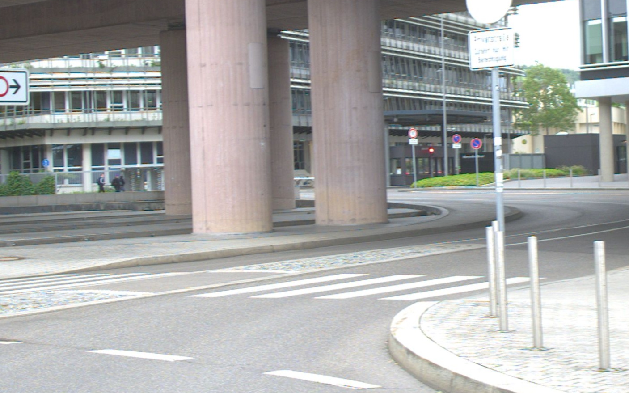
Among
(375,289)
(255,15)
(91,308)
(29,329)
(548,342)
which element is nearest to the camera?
(548,342)

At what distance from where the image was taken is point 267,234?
3769 centimetres

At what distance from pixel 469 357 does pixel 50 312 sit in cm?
941

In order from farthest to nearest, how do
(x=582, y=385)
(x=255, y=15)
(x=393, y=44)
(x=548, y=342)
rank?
(x=393, y=44) → (x=255, y=15) → (x=548, y=342) → (x=582, y=385)

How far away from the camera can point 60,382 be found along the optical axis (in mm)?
13040

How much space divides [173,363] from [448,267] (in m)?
12.1

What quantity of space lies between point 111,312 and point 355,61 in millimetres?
22087

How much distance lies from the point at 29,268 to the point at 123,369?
55.3 ft

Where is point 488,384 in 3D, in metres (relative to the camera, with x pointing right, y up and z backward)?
(1.22, -1.31, -10.74)

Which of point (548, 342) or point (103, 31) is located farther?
point (103, 31)

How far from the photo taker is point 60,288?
80.5 feet

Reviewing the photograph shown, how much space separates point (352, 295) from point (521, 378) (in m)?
10.3

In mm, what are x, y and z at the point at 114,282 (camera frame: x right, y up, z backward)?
(-3321, -1422, -25504)

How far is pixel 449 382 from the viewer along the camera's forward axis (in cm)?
1144

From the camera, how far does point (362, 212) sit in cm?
4152

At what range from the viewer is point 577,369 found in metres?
11.3

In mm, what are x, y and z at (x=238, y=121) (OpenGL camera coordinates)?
(-1871, 1843, -37785)

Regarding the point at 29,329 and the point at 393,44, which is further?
the point at 393,44

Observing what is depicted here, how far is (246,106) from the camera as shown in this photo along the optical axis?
37.8 m

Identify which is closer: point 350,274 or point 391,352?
point 391,352

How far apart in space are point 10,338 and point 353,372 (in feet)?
19.2

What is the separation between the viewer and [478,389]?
35.0 feet

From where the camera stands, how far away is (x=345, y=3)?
4146 cm
